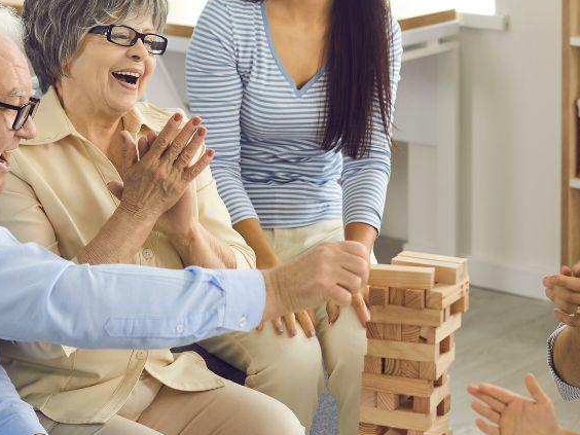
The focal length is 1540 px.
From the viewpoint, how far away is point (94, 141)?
7.80ft

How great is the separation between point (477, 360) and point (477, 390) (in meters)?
1.90

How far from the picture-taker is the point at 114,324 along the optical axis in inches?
73.4

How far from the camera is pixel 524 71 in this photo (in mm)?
4133

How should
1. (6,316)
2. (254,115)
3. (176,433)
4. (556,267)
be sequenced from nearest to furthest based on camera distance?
(6,316) → (176,433) → (254,115) → (556,267)

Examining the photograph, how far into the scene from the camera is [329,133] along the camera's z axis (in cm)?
284

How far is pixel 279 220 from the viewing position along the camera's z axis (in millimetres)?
2853

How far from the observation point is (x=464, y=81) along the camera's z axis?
4273 mm

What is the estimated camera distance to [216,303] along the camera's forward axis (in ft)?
6.20

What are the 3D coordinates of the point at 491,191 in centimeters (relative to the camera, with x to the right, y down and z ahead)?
(56, -7, 428)

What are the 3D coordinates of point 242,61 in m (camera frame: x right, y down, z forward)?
(-0.09, -0.29, 2.84)

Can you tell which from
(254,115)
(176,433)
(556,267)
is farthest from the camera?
(556,267)

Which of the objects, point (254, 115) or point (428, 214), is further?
point (428, 214)

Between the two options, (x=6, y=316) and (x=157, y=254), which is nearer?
(x=6, y=316)

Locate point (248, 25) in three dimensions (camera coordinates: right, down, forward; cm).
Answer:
(-8, -35, 285)

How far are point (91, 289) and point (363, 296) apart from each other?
843 mm

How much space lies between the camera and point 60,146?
2332 mm

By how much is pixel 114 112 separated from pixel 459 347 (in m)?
1.71

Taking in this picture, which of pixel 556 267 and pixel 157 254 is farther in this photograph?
pixel 556 267

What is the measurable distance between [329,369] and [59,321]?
0.86 meters

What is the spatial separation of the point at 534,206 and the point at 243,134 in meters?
1.51

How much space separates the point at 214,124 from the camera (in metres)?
2.82

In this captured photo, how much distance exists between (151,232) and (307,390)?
0.39m
